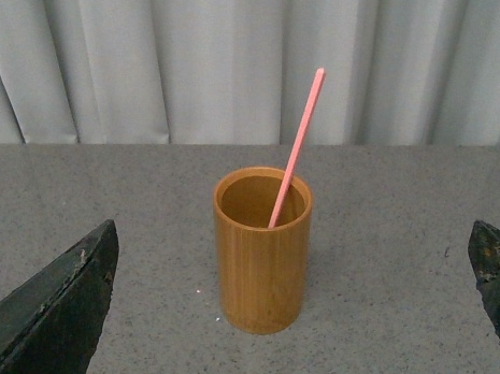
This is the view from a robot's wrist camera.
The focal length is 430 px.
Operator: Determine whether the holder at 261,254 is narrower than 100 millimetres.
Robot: Yes
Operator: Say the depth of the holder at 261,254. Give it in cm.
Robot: 33.2 centimetres
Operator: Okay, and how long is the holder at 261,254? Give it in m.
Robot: 0.149 metres
